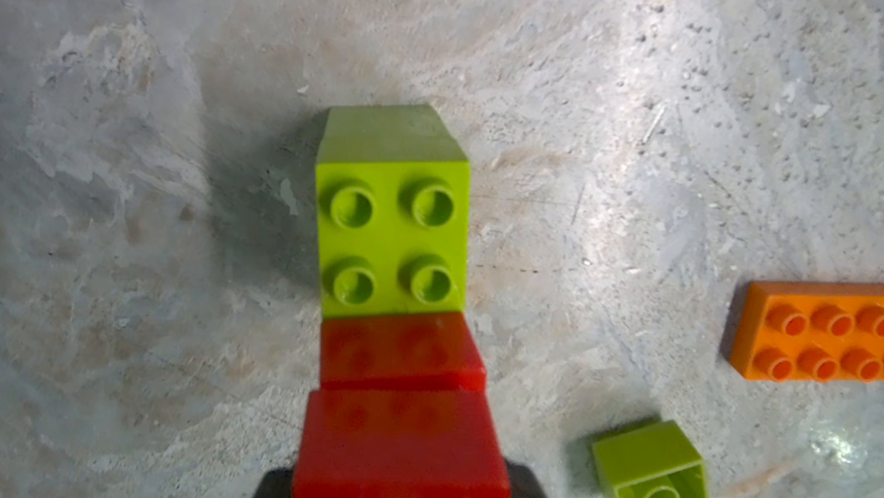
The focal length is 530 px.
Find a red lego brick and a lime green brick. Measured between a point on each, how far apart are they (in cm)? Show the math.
Red lego brick: pixel (409, 353), depth ~ 10.5 cm
Lime green brick: pixel (394, 168), depth ~ 11.1 cm
Gap in the image plane ~ 3.4 cm
Depth gap = 11.1 - 10.5 = 0.6 cm
Straight-line distance = sqrt(gap in the image plane**2 + depth gap**2) = sqrt(3.4**2 + 0.6**2) = 3.5 cm
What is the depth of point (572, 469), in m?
0.211
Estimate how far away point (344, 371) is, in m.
0.100
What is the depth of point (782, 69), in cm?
16.3
